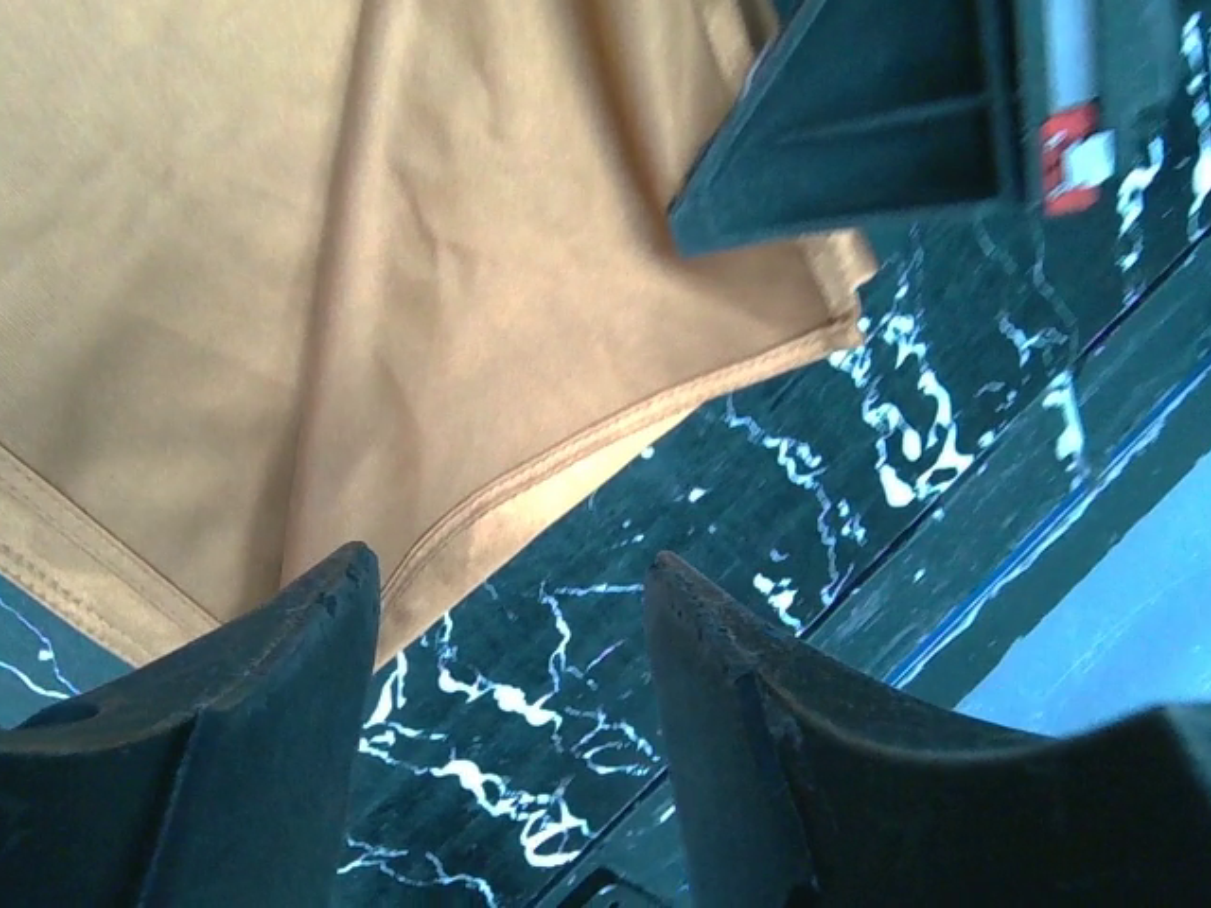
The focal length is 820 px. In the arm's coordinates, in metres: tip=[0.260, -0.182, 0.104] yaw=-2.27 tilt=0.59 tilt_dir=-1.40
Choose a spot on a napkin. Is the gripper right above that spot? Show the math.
Napkin: at (207, 248)
Spot straight below the gripper: (379, 396)
Error right in the picture ≈ -0.040 m
Error up in the picture ≈ 0.042 m
Picture right, in the arm's axes = (cos(yaw), sin(yaw)) = (cos(-2.27), sin(-2.27)) = (-0.644, -0.765)
Picture up, in the arm's axes = (-sin(yaw), cos(yaw)) = (0.765, -0.644)
Move = error right · picture right + error up · picture up = -0.040 · (-0.644, -0.765) + 0.042 · (0.765, -0.644) = (0.058, 0.004) m
Target = tip + move = (0.260, -0.182) + (0.058, 0.004) = (0.318, -0.178) m
Length of the move = √(0.058² + 0.004²) = 0.058 m
Lined up (within 0.02 m)? 0.058 ≥ 0.02, so no
